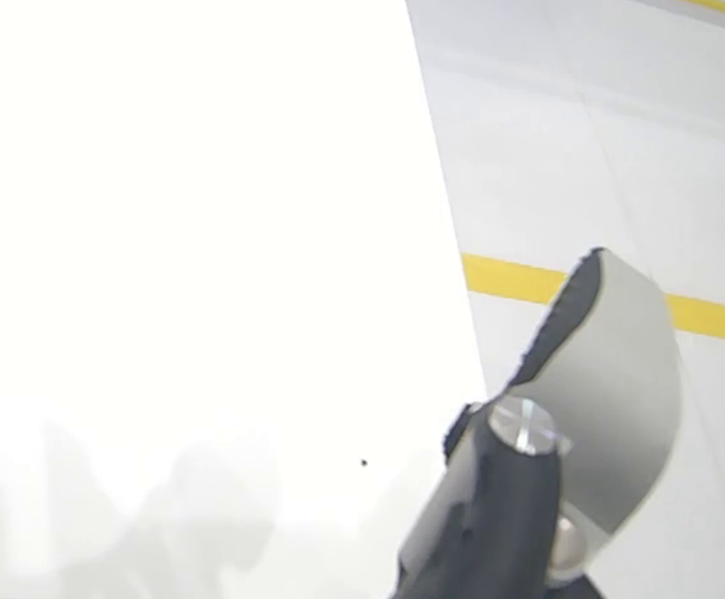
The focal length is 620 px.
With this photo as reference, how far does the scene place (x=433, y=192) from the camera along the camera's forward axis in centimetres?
31.9

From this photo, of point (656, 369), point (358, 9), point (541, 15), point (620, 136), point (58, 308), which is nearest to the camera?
point (656, 369)

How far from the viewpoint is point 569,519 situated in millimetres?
91

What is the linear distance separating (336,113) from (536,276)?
4.086 feet

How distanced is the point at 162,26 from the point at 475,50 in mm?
1786

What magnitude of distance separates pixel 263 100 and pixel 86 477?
0.208 m

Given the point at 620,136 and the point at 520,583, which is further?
the point at 620,136

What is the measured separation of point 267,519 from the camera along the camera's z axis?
0.203m

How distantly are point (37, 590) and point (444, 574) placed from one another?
143 mm

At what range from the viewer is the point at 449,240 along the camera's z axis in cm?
30.5

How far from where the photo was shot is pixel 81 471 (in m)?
0.184

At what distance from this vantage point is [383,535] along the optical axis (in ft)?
0.715

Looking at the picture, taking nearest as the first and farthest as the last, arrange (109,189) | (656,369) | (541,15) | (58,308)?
(656,369) < (58,308) < (109,189) < (541,15)

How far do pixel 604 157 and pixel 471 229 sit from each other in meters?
0.565

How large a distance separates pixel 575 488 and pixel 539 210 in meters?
1.616

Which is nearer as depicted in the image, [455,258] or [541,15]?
[455,258]

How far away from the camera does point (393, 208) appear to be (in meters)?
0.303

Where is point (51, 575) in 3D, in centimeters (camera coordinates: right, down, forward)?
(-8.8, 8.2, 16.6)

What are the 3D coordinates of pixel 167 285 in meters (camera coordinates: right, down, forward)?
(-0.075, -0.005, 0.232)

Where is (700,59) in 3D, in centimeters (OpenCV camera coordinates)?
(115.0, -83.2, 237.9)

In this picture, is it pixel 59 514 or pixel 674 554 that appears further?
pixel 674 554

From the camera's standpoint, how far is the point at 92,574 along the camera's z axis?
0.561ft

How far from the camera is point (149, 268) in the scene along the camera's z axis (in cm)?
23.2
